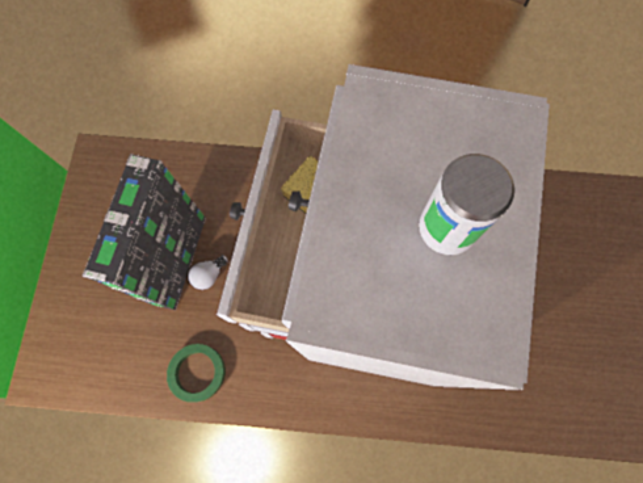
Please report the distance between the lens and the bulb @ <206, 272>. I'd estimate 941 millimeters.
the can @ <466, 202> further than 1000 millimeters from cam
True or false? false
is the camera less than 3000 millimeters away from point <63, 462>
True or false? true
